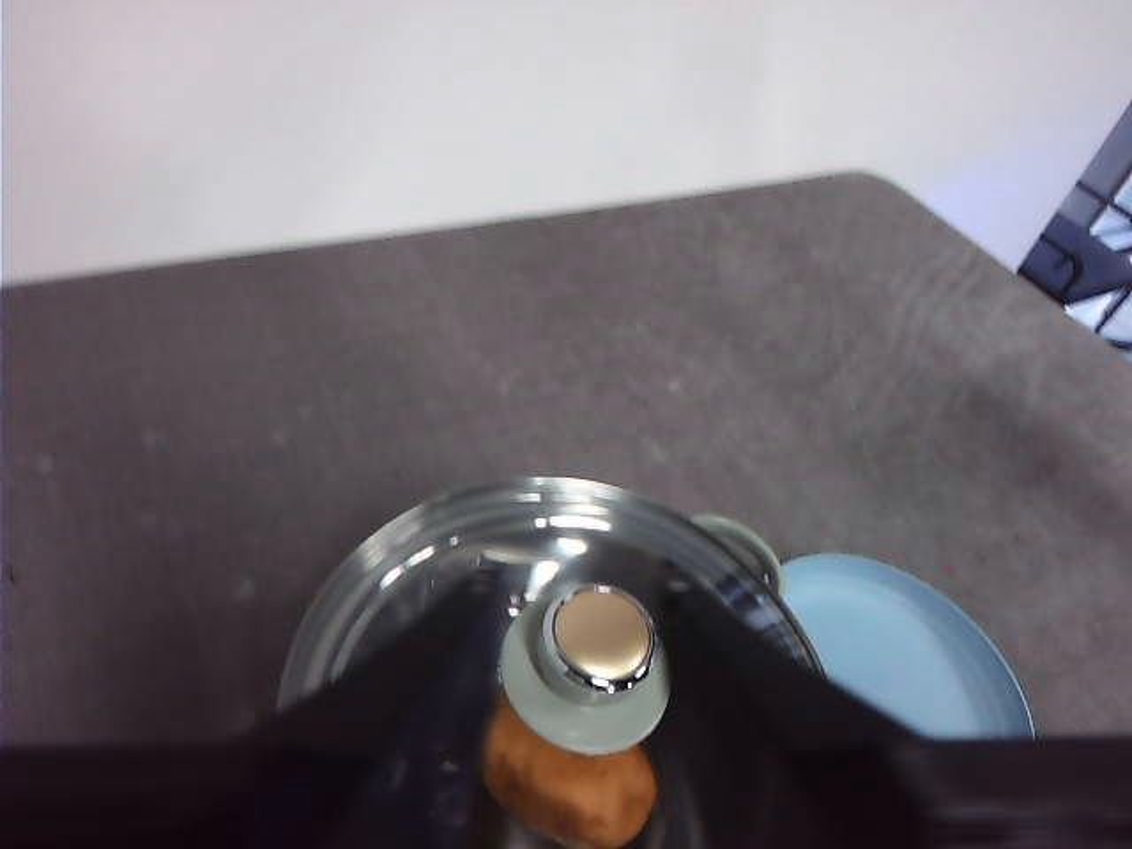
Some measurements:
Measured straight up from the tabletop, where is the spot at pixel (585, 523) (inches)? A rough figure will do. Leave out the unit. 5
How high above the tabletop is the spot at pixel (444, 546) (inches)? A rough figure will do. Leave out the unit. 5
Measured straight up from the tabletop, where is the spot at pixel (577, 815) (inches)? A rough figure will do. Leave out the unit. 4
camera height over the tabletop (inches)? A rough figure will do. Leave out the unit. 18
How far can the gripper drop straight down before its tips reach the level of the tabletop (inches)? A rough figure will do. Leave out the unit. 14
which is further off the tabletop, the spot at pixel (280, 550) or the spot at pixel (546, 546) spot at pixel (546, 546)
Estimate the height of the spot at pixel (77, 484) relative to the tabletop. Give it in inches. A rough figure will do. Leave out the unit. 0
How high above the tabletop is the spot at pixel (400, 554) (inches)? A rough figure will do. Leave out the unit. 5
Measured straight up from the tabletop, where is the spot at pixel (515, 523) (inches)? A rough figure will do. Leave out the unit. 5
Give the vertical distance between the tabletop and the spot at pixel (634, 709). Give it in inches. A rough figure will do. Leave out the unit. 7
